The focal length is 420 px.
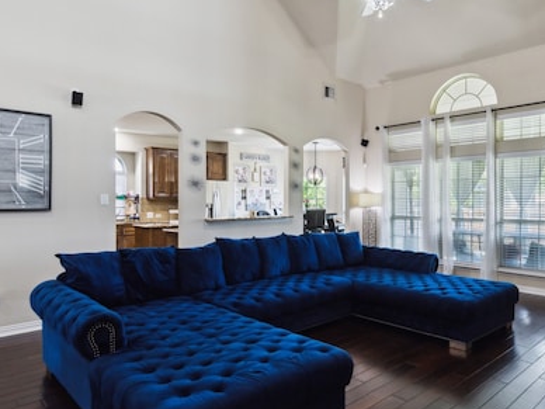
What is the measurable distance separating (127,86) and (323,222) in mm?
3869

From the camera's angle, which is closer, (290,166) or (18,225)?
(18,225)

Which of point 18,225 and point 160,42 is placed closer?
point 18,225

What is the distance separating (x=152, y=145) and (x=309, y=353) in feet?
25.8

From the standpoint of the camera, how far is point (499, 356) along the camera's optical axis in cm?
335

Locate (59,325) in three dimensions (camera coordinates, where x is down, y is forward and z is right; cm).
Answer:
(73, 275, -126)

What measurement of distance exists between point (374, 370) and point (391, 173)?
497cm

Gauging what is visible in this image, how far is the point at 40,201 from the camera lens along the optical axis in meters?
4.76

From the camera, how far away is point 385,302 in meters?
4.07

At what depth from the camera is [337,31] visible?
6.71 m

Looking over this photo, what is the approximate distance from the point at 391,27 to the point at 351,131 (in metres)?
2.05

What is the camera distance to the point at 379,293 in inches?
163

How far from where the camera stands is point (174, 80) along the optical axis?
5652mm

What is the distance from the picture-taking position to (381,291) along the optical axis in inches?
162

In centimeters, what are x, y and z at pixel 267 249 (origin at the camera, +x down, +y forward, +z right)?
(50, 474, -3)

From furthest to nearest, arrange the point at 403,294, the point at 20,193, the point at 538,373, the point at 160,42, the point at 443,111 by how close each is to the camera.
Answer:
the point at 443,111
the point at 160,42
the point at 20,193
the point at 403,294
the point at 538,373

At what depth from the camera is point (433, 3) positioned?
5529mm

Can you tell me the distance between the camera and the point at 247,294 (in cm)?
394

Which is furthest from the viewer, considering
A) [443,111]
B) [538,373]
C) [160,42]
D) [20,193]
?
[443,111]

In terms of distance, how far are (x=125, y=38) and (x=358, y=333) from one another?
4300 millimetres

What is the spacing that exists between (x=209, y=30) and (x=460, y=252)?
502cm

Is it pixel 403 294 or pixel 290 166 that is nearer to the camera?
pixel 403 294

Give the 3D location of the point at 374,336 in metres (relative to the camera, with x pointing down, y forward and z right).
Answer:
(1.27, 3.98, 0.99)
